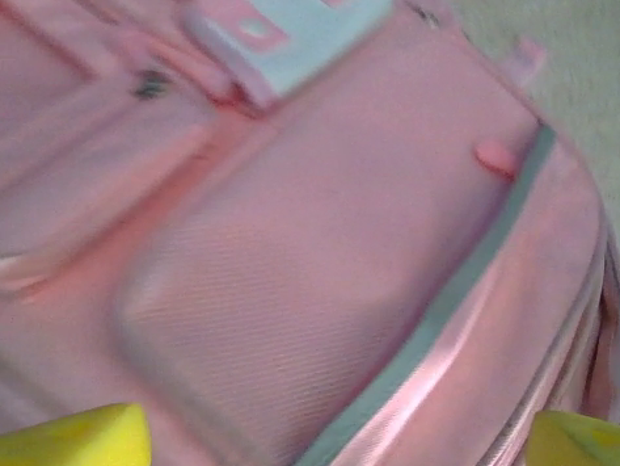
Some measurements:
The direct distance between point (198, 380) and the large soft pink fabric backpack at (304, 263) works out to two inches.
Straight-line distance, point (526, 83) to point (12, 314): sixteen inches.
In this image, the depth of the large soft pink fabric backpack at (304, 263) is roughly eight inches.
